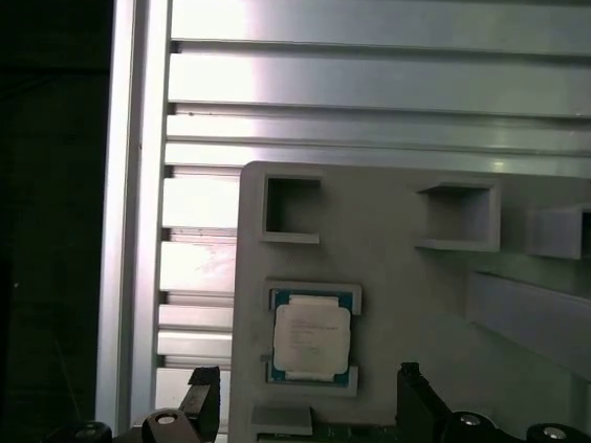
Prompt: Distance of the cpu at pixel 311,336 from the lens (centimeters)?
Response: 23.9 cm

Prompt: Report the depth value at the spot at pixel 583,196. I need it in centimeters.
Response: 26.0 cm

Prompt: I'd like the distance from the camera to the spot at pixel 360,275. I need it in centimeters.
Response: 25.5 cm

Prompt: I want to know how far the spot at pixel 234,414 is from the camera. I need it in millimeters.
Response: 253 mm

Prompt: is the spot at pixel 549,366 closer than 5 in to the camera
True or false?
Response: false

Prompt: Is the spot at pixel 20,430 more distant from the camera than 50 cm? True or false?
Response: true

